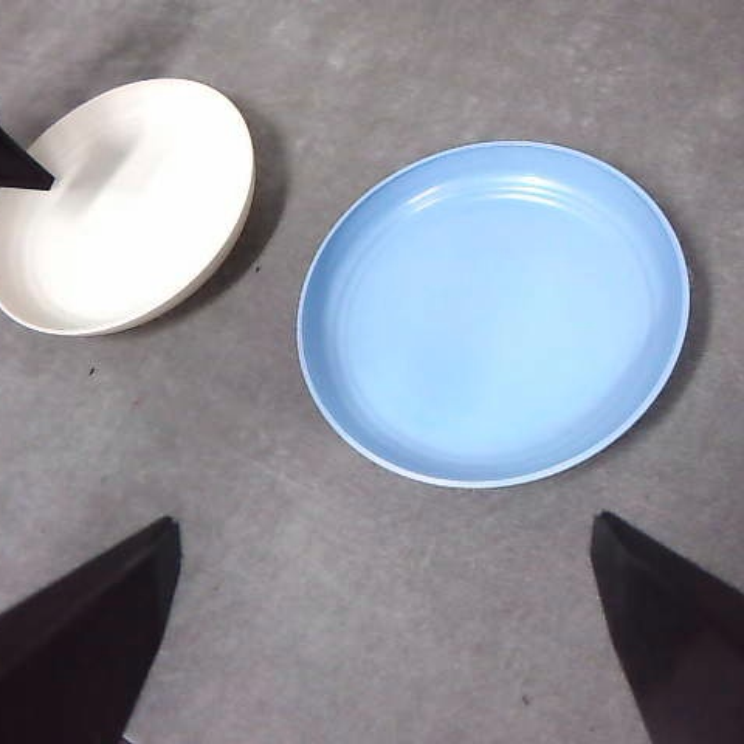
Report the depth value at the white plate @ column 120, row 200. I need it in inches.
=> Approximately 19.3 in
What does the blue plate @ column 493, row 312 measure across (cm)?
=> Approximately 19.9 cm
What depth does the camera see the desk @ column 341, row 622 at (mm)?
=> Approximately 338 mm
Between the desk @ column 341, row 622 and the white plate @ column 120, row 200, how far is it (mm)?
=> Approximately 328 mm
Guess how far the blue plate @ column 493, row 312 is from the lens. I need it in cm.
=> Approximately 37.9 cm
